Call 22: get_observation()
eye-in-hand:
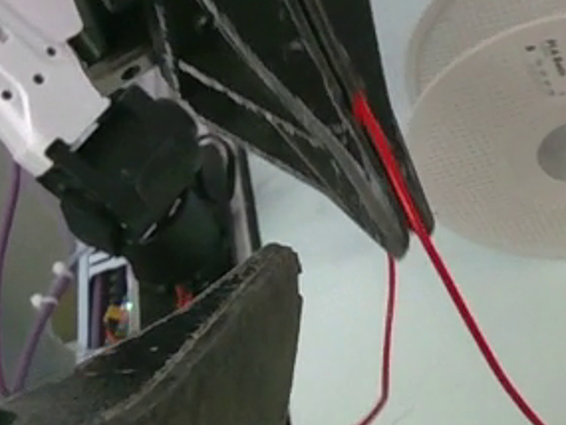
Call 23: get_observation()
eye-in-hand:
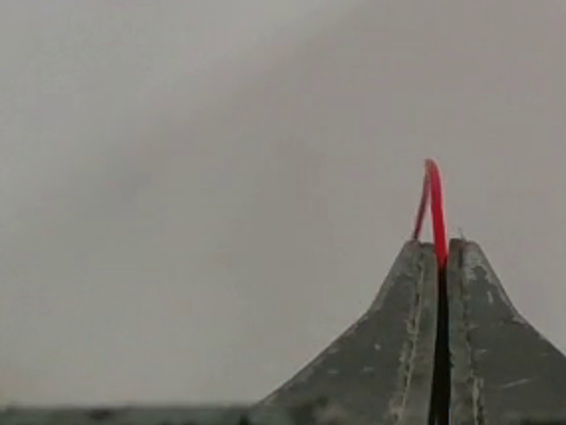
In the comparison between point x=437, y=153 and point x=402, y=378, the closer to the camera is point x=402, y=378.
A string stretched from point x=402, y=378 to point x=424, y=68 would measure 49.1 cm.
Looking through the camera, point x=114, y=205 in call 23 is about 66.9 cm away.
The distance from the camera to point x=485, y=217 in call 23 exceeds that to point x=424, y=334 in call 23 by 49.4 cm.
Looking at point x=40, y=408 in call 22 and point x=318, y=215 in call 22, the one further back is point x=318, y=215 in call 22.
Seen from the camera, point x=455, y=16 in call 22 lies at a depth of 42.8 cm.
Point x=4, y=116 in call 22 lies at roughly 49.0 cm from the camera.
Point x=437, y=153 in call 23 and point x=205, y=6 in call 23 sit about 18.4 cm from each other.
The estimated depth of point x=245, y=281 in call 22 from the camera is 12.3 cm.
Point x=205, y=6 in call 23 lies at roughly 57.7 cm from the camera.
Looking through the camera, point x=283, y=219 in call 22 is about 61.9 cm away.
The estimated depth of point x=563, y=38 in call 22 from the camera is 36.9 cm.
